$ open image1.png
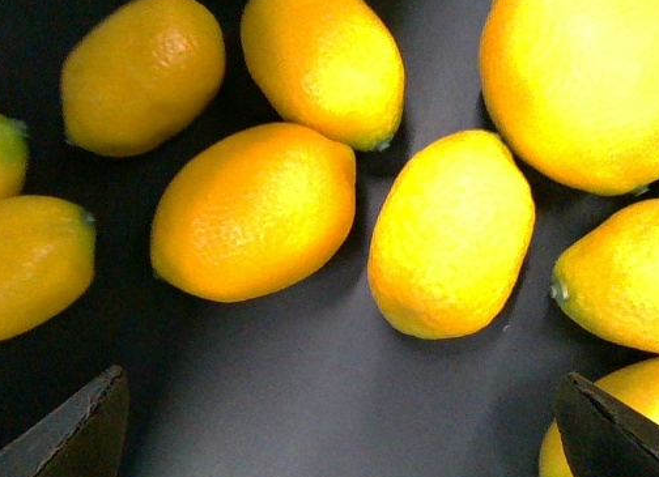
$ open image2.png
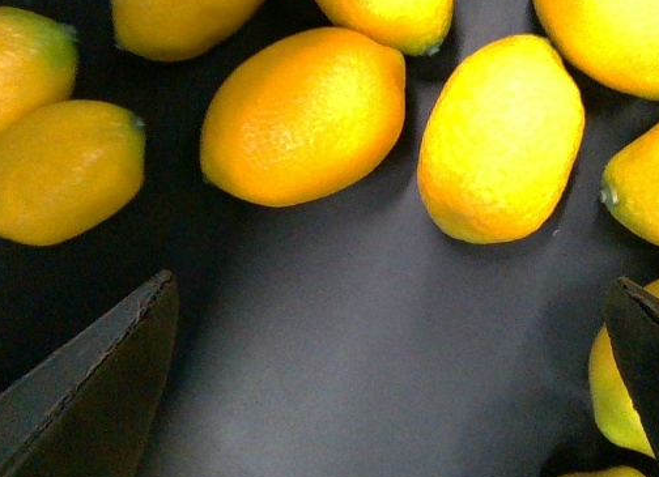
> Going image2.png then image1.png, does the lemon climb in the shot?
no
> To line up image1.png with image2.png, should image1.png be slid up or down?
up
